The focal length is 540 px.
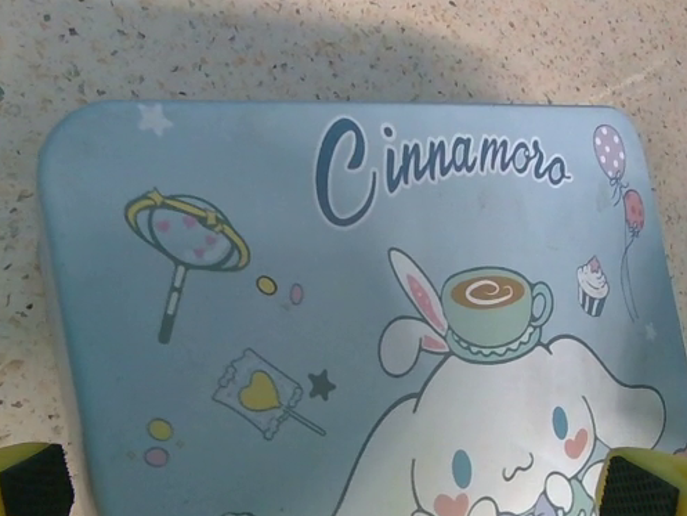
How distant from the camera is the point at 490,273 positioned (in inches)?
5.00

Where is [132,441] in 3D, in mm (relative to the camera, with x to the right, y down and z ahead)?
(-33, 29, 81)

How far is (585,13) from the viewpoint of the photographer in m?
0.311

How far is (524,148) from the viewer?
141 millimetres

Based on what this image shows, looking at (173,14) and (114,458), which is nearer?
(114,458)

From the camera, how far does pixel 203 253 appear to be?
91mm

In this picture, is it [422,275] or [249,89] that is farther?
[249,89]

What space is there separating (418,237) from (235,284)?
0.043 metres

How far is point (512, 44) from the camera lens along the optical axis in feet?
0.891

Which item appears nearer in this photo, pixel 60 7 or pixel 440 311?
pixel 440 311

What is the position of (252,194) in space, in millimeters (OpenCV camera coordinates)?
(-17, -11, 97)

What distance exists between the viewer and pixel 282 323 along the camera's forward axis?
9.8 cm

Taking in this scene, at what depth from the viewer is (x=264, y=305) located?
0.315 ft

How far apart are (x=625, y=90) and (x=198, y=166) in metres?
0.308

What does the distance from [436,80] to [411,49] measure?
17 millimetres

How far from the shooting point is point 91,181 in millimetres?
84

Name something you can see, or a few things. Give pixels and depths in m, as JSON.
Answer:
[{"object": "pale blue tin box", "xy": [293, 263], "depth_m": 0.100}]

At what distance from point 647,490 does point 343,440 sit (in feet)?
0.163
